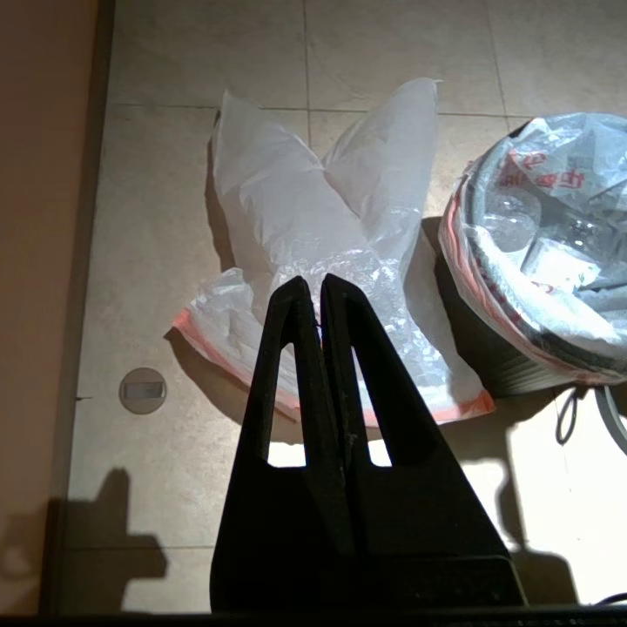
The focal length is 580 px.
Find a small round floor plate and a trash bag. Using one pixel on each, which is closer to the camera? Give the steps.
Small round floor plate: pixel (143, 390), depth ≈ 76.4 cm
Trash bag: pixel (591, 229), depth ≈ 65.2 cm
Depths: 65.2 < 76.4
Closer to the camera: trash bag
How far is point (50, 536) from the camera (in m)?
0.64
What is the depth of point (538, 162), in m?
0.57
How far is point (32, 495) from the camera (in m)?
0.59
